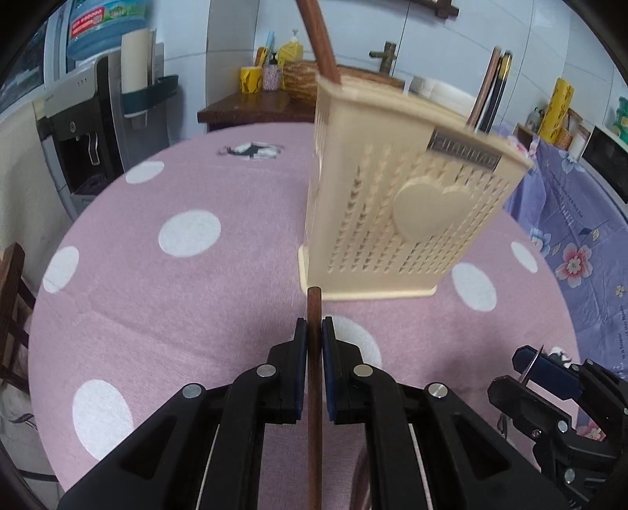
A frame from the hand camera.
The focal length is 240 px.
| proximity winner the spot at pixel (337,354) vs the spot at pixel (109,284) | The spot at pixel (337,354) |
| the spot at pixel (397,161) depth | 10.4 cm |
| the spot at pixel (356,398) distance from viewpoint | 6.9 cm |
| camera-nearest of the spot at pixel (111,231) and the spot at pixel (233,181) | The spot at pixel (111,231) |
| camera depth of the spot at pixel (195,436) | 4.9 cm |
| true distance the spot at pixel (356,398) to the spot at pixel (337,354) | 2.2 cm |
